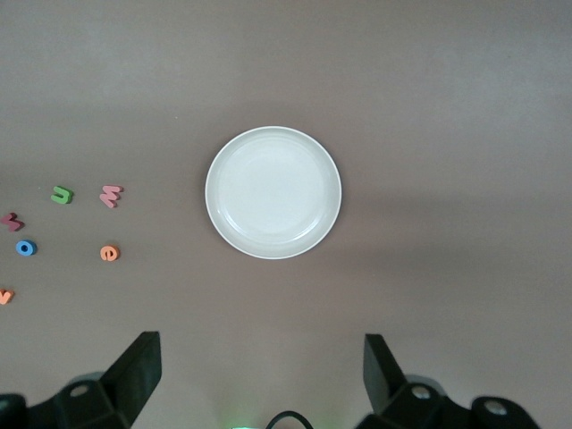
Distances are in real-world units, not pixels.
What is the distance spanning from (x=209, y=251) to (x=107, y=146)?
0.218 metres

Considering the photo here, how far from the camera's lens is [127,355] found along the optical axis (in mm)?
127

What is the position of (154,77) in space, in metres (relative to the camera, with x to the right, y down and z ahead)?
(-0.188, -0.195, 0.482)

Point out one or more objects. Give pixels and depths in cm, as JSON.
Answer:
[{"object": "beige plate", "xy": [273, 191], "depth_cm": 52.5}]

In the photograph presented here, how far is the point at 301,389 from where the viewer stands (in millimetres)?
628

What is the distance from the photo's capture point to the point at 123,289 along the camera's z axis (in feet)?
1.866

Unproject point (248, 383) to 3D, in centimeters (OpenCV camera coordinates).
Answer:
(-7.3, 30.4, 62.3)

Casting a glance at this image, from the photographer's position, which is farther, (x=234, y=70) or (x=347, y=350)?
(x=347, y=350)

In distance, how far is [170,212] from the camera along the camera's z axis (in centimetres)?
53.5

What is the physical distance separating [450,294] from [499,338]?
0.434ft

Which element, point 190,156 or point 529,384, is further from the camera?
point 529,384

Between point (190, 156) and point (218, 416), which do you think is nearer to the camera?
point (190, 156)

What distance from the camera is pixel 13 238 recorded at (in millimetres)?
540

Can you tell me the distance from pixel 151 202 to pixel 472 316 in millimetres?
568

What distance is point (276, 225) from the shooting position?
540mm

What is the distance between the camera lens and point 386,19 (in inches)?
18.47

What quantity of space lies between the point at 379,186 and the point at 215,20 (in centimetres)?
33.1

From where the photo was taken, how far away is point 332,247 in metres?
0.556
